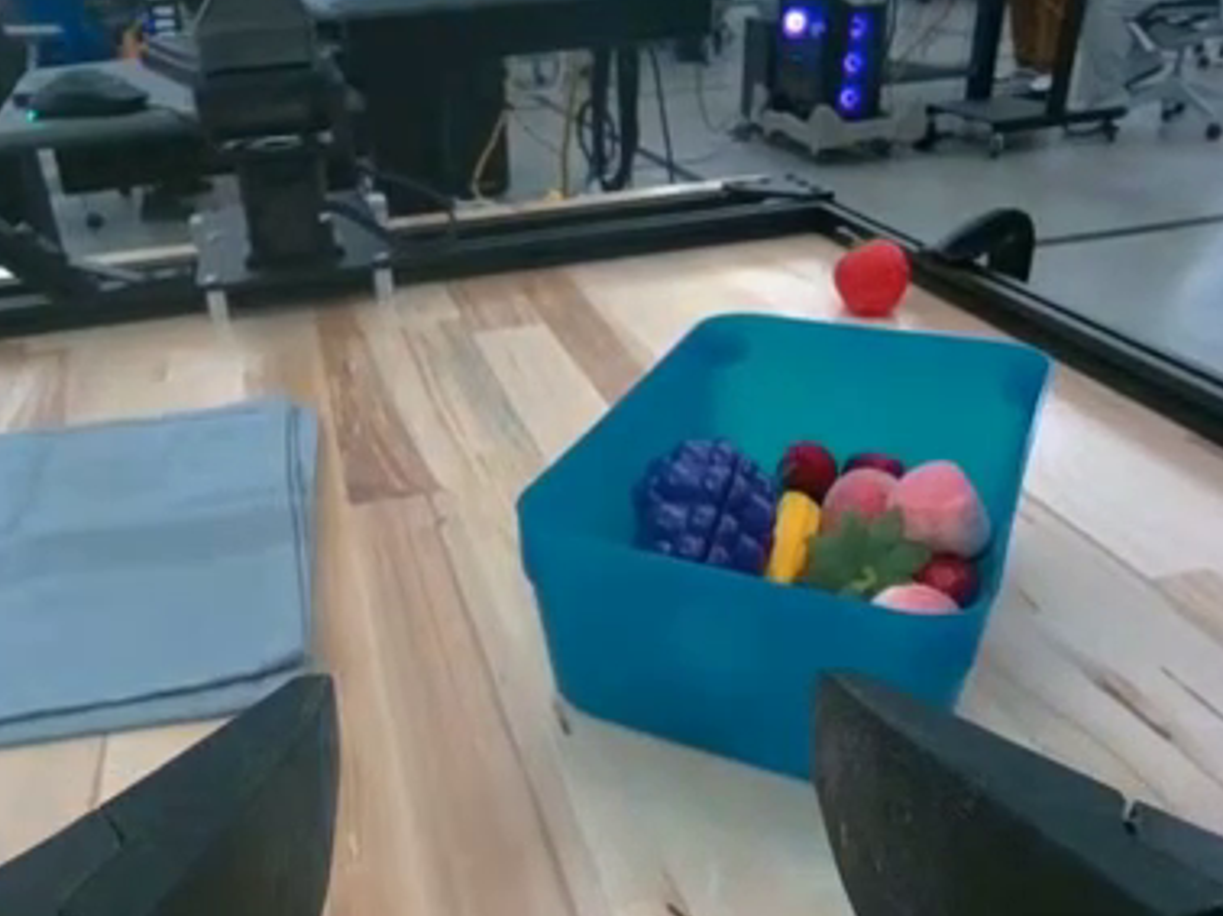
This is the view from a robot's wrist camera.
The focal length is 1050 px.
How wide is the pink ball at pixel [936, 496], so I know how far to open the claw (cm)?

roughly 2.6 cm

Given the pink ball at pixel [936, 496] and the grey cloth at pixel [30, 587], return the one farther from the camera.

the grey cloth

